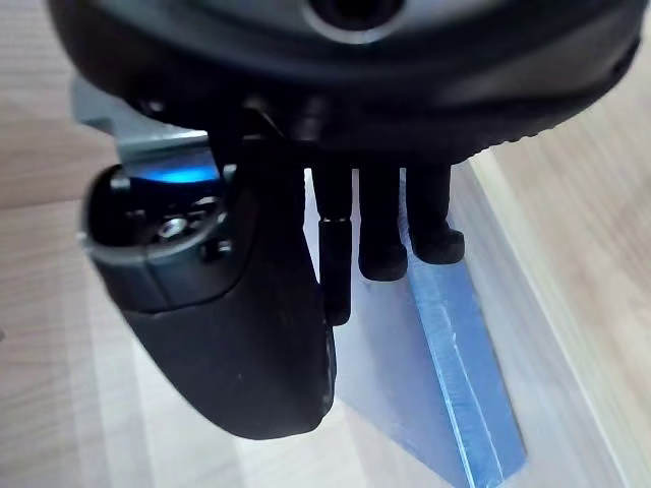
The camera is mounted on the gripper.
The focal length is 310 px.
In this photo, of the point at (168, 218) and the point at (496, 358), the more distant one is the point at (496, 358).
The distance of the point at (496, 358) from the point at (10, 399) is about 43.1 cm.
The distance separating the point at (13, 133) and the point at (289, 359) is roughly 33.1 cm.
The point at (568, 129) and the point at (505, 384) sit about 13.7 cm from each other.
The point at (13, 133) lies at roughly 24.5 cm from the camera.
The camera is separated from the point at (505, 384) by 17.5 cm.
